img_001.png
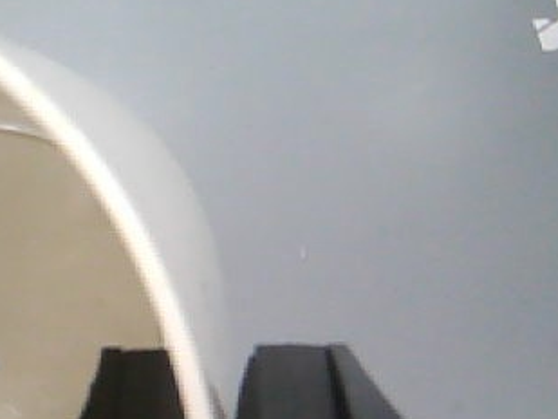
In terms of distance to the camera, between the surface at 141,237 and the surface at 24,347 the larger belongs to the surface at 24,347.
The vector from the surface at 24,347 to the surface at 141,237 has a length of 0.10 meters.
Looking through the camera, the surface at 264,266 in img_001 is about 1.29 meters away.
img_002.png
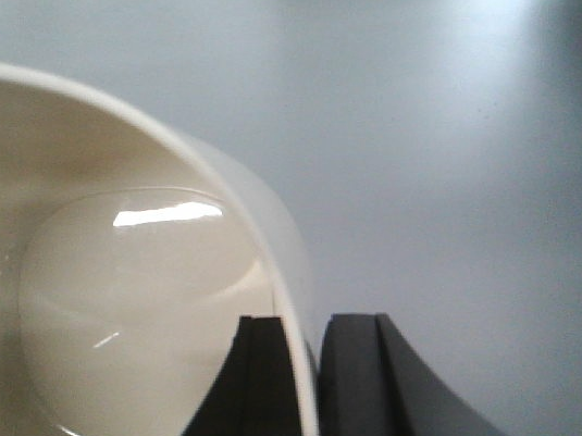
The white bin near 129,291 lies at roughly 0.17 meters from the camera.
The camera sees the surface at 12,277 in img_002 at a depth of 0.17 meters.
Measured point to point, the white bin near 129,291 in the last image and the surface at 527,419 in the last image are 0.98 meters apart.
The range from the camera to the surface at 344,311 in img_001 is 1.28 meters.
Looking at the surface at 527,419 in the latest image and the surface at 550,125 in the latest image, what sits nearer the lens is the surface at 527,419 in the latest image.
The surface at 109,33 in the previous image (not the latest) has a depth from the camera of 1.57 meters.
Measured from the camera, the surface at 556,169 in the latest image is 1.28 meters away.
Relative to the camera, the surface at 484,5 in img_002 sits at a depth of 1.75 meters.
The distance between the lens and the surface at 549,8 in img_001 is 1.53 meters.
